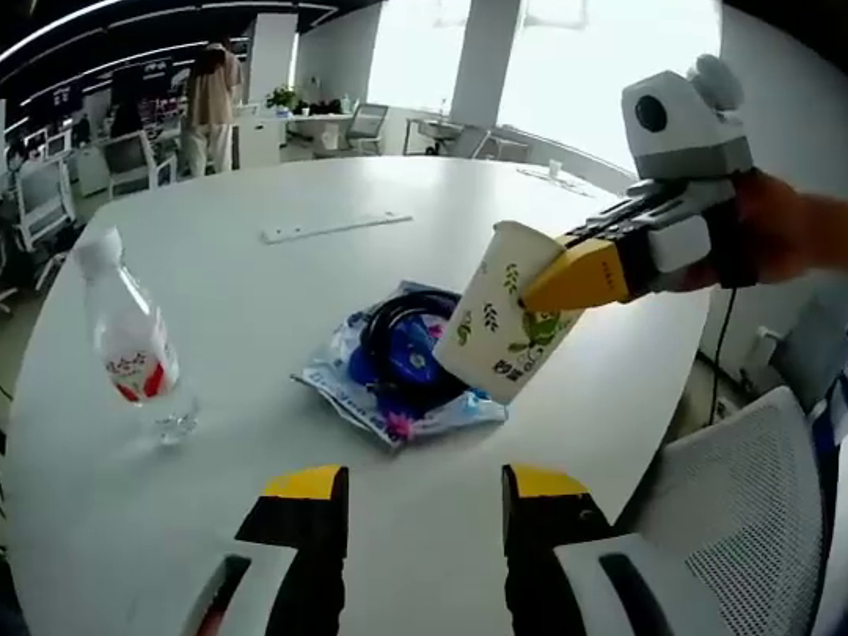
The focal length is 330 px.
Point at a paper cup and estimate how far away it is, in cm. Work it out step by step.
Position in the image: (495, 347)
Opposite edges: (479, 388), (554, 239)
Apparent size = √((554 − 479)² + (388 − 239)²) = 167 px
Actual size ≈ 7.8 cm
Distance = focal length × actual size ÷ apparent size = 330 × 7.8 ÷ 167 = 15.4 cm
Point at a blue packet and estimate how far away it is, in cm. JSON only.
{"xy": [338, 371], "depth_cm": 28.5}
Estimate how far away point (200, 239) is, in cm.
46.2
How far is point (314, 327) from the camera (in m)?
0.342
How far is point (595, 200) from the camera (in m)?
1.289
